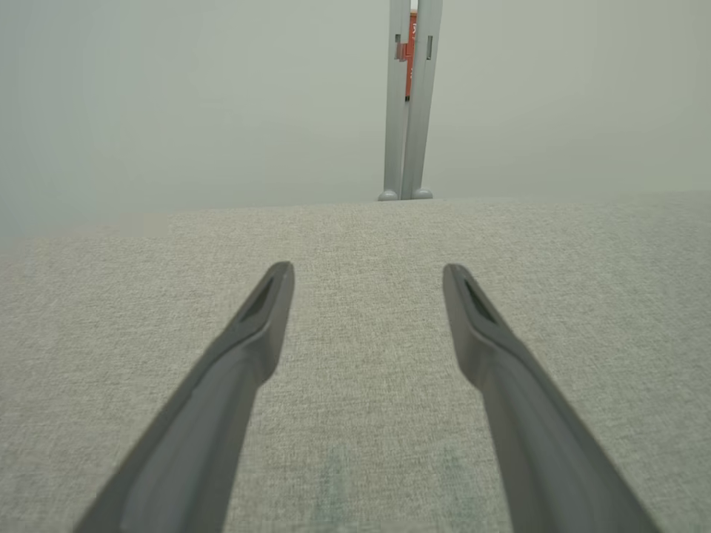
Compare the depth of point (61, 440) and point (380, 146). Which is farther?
point (380, 146)
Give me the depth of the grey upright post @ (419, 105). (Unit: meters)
0.610
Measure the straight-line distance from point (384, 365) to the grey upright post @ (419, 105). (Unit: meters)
0.540
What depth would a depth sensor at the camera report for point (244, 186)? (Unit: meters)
0.657
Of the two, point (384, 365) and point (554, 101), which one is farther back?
point (554, 101)
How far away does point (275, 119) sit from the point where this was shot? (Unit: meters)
0.595
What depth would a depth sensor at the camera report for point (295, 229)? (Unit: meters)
0.317
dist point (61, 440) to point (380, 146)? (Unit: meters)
0.592
